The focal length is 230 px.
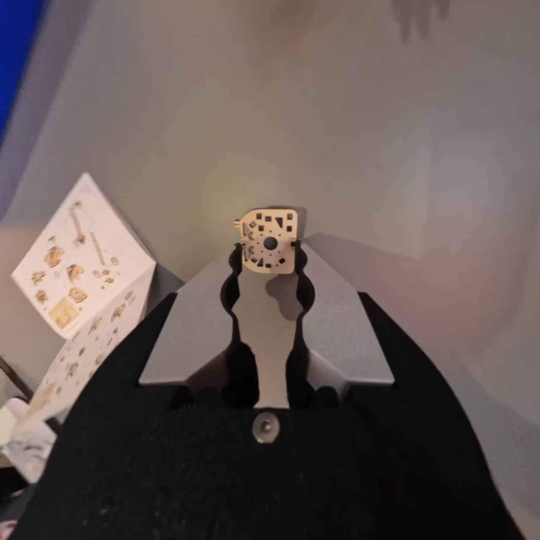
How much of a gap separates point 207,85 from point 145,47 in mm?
49

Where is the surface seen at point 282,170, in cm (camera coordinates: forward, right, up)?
(14.7, 0.8, 6.4)

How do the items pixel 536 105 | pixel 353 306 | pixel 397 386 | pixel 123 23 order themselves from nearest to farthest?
pixel 397 386 → pixel 353 306 → pixel 536 105 → pixel 123 23

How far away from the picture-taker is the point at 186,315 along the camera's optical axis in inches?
3.28

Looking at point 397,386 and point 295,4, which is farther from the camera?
point 295,4

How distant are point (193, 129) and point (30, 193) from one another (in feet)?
0.58

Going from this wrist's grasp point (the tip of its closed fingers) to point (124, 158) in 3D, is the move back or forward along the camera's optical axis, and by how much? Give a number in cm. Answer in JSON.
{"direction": "forward", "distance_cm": 2.0}

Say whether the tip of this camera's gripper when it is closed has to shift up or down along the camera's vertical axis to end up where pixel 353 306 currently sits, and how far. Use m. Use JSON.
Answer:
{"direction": "down", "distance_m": 0.029}

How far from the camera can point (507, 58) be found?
0.11 m

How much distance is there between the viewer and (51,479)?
45 mm

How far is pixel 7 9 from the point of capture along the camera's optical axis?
0.14 metres

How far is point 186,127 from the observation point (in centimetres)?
15.4

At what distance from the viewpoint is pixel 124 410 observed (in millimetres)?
56

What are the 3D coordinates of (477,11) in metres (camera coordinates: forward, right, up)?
(0.105, 0.096, 0.120)

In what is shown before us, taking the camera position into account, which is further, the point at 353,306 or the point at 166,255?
the point at 166,255

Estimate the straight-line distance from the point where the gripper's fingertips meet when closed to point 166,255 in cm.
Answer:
9.3

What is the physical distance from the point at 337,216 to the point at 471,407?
163mm

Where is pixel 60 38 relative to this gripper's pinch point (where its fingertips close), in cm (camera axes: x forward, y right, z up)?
(0.4, -14.5, 14.6)

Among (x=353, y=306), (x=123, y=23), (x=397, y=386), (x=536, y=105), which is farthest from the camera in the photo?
(x=123, y=23)

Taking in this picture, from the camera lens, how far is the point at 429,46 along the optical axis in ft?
0.37

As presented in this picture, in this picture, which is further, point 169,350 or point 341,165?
point 341,165

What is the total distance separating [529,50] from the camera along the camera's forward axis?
10.5cm

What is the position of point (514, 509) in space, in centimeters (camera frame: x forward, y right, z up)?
(17.0, 18.4, -18.0)

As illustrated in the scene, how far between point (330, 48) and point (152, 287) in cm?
20.9

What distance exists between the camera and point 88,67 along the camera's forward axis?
0.16 m

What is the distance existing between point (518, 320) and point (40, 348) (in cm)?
44.9

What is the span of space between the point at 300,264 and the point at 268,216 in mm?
44
